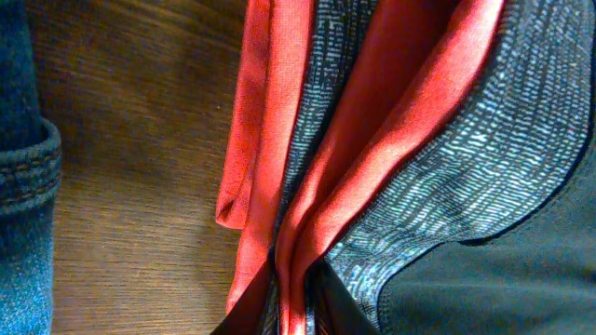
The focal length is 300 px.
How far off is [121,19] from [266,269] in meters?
0.073

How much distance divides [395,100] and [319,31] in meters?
0.029

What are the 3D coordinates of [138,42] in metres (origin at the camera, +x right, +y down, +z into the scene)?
(-0.039, -0.031, 0.074)

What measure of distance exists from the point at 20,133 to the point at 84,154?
0.065ft

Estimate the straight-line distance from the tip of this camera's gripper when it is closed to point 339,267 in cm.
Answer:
1.8

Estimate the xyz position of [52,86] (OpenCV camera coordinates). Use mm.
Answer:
(-59, -20, 71)

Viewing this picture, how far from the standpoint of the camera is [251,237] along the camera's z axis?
0.312 ft

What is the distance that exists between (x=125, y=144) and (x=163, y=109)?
14 mm

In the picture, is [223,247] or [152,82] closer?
[152,82]

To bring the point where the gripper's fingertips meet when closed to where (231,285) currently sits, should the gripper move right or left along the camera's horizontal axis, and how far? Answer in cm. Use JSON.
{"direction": "left", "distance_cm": 2.5}

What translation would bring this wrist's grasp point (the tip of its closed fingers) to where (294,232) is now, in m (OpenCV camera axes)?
(0.000, -0.015, -0.005)

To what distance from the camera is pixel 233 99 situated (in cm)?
8.7

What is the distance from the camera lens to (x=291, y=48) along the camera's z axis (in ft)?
0.252

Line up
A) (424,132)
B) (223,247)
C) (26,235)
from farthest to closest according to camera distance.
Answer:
(223,247)
(424,132)
(26,235)

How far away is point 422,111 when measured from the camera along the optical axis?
84 mm

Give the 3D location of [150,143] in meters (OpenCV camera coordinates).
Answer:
(-0.041, -0.007, 0.085)

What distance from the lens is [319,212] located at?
0.091 metres

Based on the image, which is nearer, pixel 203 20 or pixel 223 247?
pixel 203 20

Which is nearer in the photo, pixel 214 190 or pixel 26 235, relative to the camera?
pixel 26 235

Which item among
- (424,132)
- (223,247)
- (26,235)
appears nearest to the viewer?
(26,235)

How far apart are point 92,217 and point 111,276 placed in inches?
0.91

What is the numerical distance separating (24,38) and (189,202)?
0.181 feet

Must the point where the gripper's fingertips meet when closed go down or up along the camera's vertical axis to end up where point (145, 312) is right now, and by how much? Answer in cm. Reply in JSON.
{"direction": "down", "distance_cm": 1.8}

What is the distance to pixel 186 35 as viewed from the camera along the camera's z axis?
77 millimetres

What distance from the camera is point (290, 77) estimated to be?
7.9cm

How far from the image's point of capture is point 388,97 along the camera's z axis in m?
0.086

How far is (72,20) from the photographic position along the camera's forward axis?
0.068 m
